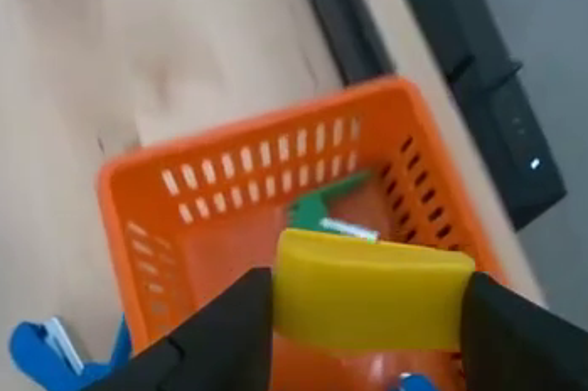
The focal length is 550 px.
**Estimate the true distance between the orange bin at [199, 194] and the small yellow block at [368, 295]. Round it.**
12 centimeters.

